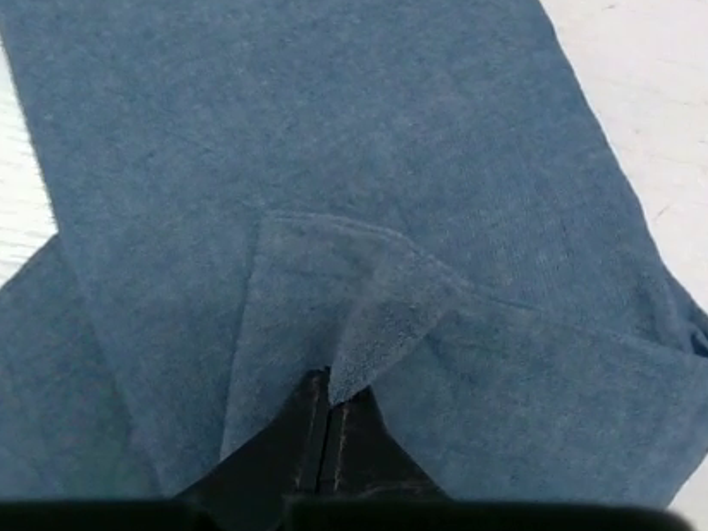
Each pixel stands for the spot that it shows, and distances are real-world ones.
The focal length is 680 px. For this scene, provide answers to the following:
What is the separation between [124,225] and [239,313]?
37mm

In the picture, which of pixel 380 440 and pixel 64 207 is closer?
pixel 380 440

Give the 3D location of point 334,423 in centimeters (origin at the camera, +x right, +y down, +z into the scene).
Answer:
(-0.3, 2.6, 10.9)

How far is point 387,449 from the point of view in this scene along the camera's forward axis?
9.7 cm

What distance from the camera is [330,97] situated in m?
0.19

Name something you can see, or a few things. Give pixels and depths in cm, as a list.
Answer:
- blue placemat [289, 134]: 18.3 cm

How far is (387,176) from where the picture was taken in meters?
0.18

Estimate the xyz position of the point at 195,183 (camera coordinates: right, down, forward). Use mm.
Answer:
(-41, -21, 178)

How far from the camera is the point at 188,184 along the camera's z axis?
0.584 feet

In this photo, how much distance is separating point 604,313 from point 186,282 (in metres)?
0.11

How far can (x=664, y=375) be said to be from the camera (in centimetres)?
17.4

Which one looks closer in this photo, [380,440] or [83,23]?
[380,440]

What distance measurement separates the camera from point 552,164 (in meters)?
0.19

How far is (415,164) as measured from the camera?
0.19m

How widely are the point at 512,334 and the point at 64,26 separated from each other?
141 millimetres

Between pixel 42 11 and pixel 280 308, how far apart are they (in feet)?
0.32

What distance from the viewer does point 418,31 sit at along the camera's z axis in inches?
7.58
